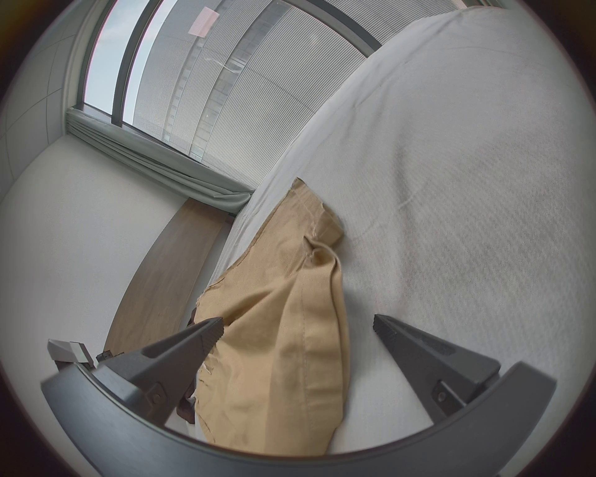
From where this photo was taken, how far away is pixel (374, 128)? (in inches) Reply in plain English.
Measured from the camera, pixel (374, 128) is 6.8in away.
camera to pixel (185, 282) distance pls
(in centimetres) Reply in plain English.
The estimated depth of pixel (185, 282) from the camera is 89.6cm.
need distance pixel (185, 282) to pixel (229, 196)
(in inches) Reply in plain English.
The segment joining pixel (185, 282) and pixel (229, 196) has a length of 28.1in.
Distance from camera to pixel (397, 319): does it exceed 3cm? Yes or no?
yes
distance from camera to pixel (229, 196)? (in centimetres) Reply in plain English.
Along the camera's viewing axis, pixel (229, 196) is 119.5cm out.
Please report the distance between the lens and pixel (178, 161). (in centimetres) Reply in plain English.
The estimated depth of pixel (178, 161) from the camera is 98.4cm.
